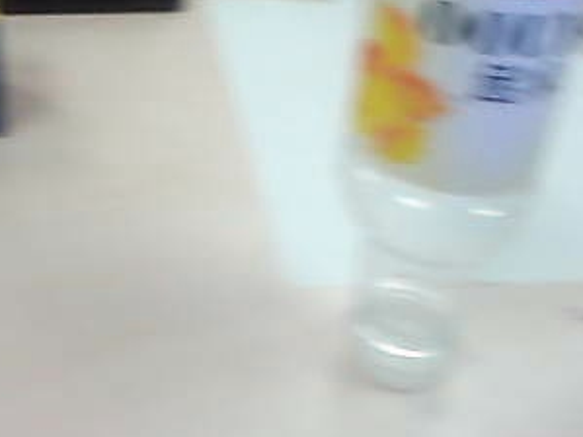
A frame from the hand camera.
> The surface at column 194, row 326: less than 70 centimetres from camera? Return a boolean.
true
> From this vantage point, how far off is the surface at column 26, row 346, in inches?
12.4 inches
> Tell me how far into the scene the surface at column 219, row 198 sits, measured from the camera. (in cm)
40.2 centimetres
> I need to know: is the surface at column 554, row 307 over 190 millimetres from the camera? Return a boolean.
true
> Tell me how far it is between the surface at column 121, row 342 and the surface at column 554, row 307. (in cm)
17.7 centimetres
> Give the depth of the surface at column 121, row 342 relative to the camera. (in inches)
12.7 inches
